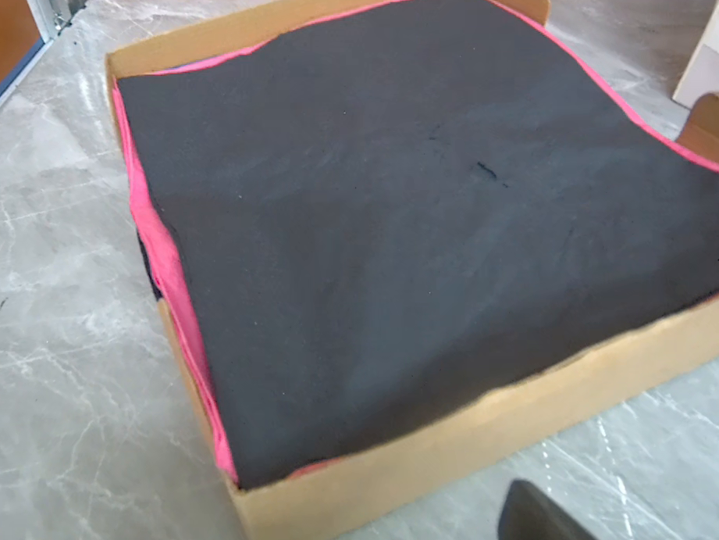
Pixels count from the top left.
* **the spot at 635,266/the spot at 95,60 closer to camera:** The spot at 635,266
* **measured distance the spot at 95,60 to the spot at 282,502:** 0.310 meters
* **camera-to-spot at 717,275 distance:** 0.181 meters
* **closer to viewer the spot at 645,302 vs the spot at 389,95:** The spot at 645,302
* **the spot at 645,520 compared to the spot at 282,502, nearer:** The spot at 282,502
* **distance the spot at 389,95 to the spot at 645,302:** 0.119 meters
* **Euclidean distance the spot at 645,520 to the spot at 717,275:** 0.071 meters
